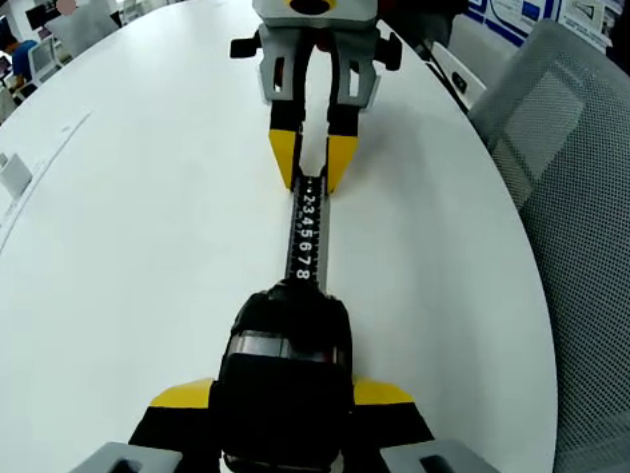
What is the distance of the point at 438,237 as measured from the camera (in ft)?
0.681

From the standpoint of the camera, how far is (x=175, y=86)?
0.347 meters

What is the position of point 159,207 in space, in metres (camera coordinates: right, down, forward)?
(-0.131, -0.025, 0.215)

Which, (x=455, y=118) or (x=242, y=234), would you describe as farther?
(x=455, y=118)

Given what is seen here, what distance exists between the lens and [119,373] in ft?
0.458

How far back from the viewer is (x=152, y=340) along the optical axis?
0.156 metres

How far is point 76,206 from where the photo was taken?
217 millimetres

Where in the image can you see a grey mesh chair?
(603, 239)

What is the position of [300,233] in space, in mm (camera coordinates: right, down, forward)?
(-10, -2, 196)

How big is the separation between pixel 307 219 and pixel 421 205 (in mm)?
97

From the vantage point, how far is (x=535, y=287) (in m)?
0.184

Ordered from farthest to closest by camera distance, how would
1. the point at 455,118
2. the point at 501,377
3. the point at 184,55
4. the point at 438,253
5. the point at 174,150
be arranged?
1. the point at 184,55
2. the point at 455,118
3. the point at 174,150
4. the point at 438,253
5. the point at 501,377

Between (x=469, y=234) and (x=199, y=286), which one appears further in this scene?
(x=469, y=234)

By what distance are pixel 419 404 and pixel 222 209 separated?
198 millimetres

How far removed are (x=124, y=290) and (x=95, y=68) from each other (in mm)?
725

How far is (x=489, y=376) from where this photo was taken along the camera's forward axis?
0.489ft

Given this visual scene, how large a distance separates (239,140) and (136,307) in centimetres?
18.1

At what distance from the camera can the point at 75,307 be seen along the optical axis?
16.0cm
